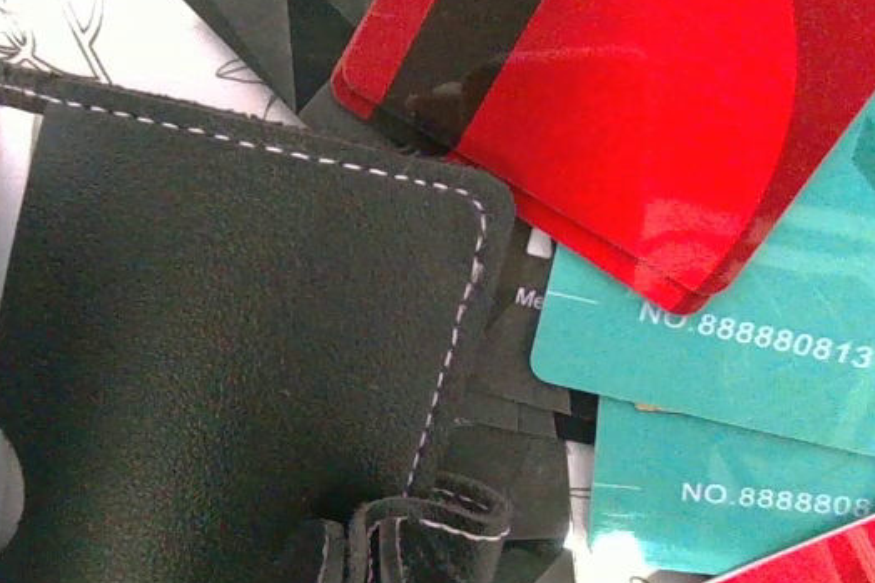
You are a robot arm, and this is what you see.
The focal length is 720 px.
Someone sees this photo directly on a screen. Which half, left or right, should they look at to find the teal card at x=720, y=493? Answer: Right.
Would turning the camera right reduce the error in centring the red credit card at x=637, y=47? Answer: Yes.
